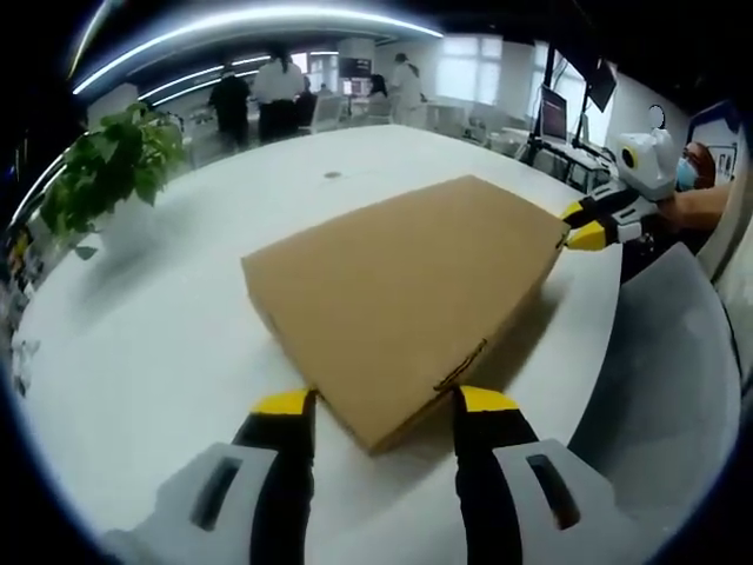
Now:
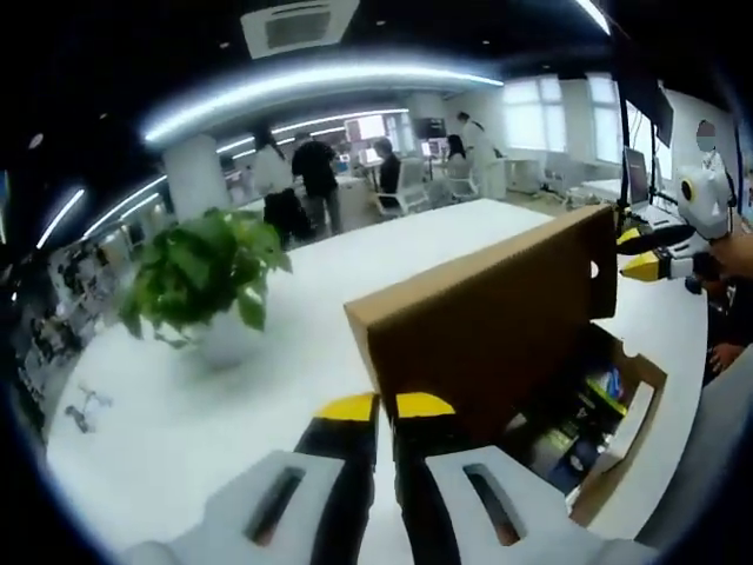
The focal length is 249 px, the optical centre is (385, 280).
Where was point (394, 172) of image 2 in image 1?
[310, 107]
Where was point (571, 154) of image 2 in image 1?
[499, 107]
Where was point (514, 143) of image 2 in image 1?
[443, 91]
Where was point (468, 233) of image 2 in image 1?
[365, 144]
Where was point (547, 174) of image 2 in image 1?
[471, 122]
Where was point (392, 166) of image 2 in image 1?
[307, 101]
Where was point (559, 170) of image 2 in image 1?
[484, 119]
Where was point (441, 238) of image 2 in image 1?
[337, 147]
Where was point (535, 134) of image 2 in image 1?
[466, 86]
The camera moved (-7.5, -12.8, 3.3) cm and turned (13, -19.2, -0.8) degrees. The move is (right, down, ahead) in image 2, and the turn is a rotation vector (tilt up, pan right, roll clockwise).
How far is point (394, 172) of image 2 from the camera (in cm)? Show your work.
In image 1: (310, 107)
Lens distortion: too large to triangulate
Estimated depth ≈ 248.0 cm
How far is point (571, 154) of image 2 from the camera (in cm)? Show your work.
In image 1: (499, 107)
Lens distortion: too large to triangulate
Estimated depth ≈ 325.8 cm
